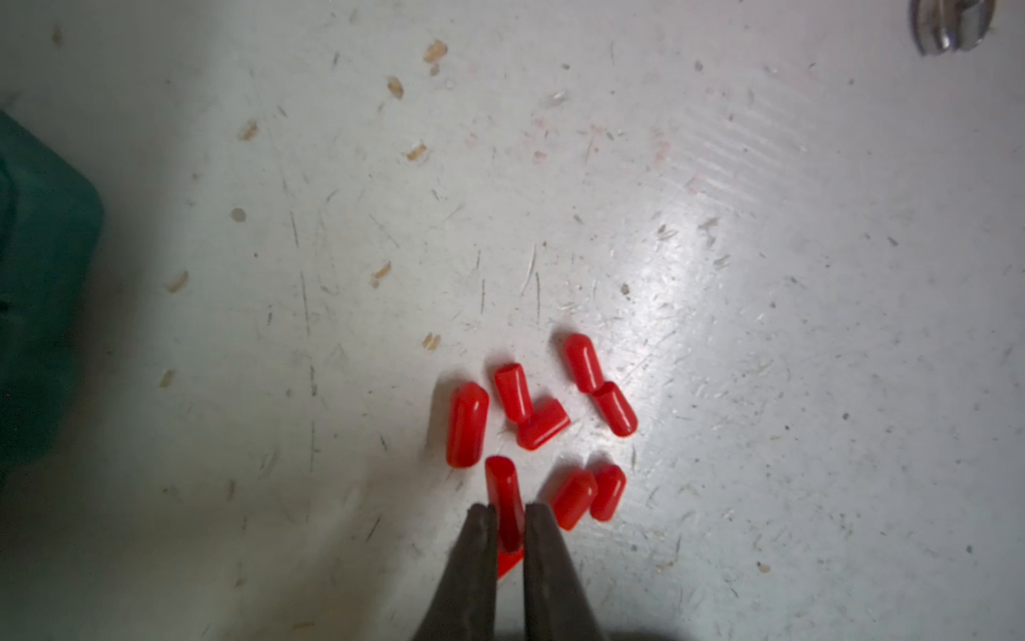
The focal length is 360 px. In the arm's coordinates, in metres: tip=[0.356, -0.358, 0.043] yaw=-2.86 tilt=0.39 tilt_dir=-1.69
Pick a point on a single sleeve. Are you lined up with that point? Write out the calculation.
Single sleeve: at (504, 487)
Spot straight below the gripper: (501, 485)
Offset right in the image ≈ 0.001 m
Offset up in the image ≈ -0.001 m
Image right, in the arm's axes = (cos(yaw), sin(yaw)) = (cos(-2.86), sin(-2.86)) = (-0.961, -0.278)
Image up, in the arm's axes = (-sin(yaw), cos(yaw)) = (0.278, -0.961)
Move = offset right · image right + offset up · image up = 0.001 · (-0.961, -0.278) + (-0.001) · (0.278, -0.961) = (-0.001, 0.001) m
Target = tip + move = (0.356, -0.358) + (-0.001, 0.001) = (0.355, -0.357) m
Distance to move = √((-0.001)² + 0.001²) = 0.001 m
Lined up (within 0.02 m)? 0.001 < 0.02, so yes
